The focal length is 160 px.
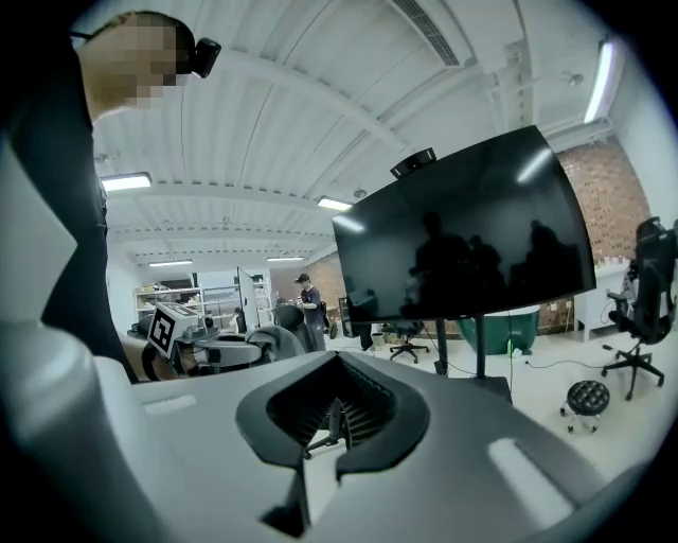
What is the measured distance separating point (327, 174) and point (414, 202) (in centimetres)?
197.4

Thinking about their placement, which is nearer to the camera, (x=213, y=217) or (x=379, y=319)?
(x=379, y=319)

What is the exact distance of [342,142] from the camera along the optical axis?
5.420 feet

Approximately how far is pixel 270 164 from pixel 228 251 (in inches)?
143.54

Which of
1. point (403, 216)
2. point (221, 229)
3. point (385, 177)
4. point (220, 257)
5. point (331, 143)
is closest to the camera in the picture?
point (403, 216)

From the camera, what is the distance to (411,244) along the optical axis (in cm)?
71.7

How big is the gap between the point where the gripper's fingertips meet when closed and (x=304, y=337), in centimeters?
126.3

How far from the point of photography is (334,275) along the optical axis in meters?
4.90

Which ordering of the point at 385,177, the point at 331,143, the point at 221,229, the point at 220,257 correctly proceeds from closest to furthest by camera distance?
the point at 331,143
the point at 385,177
the point at 221,229
the point at 220,257

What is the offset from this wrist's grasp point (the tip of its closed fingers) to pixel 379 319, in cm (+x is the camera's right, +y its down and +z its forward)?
(22.7, 20.7, 74.3)

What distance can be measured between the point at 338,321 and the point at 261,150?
408.7cm

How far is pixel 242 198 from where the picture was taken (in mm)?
2030

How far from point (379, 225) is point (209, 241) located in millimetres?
4301

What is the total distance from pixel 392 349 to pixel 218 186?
149.25 inches

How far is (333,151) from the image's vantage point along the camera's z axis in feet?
5.80

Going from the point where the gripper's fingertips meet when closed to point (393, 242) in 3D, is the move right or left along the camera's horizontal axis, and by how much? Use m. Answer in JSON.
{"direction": "right", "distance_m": 0.278}

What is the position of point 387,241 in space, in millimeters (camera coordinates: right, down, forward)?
(244, -162, 801)

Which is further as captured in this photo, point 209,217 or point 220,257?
point 220,257

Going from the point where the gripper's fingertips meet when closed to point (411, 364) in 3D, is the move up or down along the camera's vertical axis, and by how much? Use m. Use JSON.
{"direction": "down", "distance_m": 1.251}

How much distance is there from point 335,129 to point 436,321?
207.2 centimetres

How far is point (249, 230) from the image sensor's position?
341.5cm

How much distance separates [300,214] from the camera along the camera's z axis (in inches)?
126.62

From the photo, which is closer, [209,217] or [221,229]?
[209,217]

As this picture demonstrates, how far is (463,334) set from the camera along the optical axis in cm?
189.9

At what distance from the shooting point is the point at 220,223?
2.76 meters

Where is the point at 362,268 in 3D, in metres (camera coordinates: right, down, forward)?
(0.132, -0.022, 0.912)

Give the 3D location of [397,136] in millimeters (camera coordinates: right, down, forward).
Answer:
(740, -1746, 1618)
